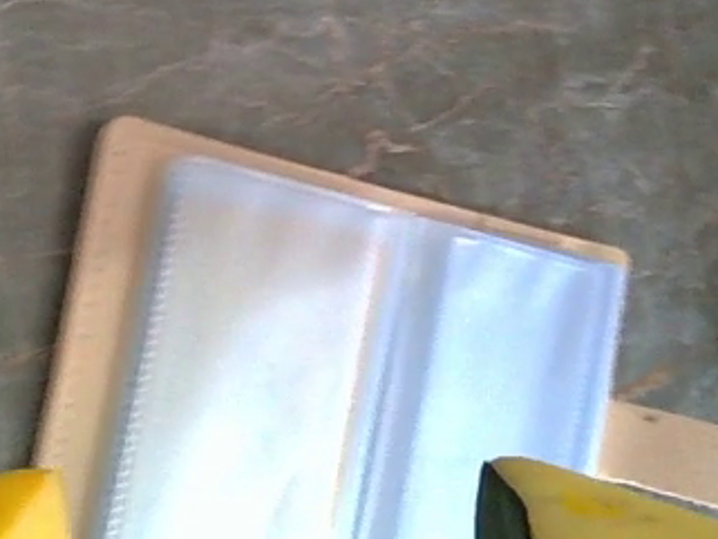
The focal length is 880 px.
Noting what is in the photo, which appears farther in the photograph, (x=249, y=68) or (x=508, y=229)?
(x=508, y=229)

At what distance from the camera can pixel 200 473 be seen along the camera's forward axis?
0.17m

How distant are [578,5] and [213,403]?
0.15m

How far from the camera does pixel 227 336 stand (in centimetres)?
17.1

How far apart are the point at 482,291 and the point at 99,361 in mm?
98

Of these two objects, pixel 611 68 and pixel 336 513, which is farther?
pixel 611 68

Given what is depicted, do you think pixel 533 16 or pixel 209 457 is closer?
pixel 209 457

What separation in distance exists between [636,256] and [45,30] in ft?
0.61

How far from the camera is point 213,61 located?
0.17 m

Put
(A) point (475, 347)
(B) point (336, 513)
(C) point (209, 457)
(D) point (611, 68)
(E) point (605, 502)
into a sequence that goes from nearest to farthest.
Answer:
(E) point (605, 502), (C) point (209, 457), (B) point (336, 513), (A) point (475, 347), (D) point (611, 68)

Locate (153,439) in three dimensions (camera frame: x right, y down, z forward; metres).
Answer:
(-0.038, 0.031, 0.163)

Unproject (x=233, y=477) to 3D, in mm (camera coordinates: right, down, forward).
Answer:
(-25, 40, 175)

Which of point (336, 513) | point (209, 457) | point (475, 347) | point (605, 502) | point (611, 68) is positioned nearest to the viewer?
point (605, 502)

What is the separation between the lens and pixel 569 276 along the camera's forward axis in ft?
0.77

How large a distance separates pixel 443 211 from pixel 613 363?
8.4cm

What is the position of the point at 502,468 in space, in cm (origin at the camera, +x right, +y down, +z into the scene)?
(1.4, 1.9, 9.0)

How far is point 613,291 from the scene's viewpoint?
0.24 m

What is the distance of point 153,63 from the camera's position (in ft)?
0.53

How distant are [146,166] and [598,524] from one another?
104 mm

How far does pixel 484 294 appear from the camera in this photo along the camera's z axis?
0.22 m

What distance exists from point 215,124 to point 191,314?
0.04 m

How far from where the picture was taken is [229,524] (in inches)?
6.95

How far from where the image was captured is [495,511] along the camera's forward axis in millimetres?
89
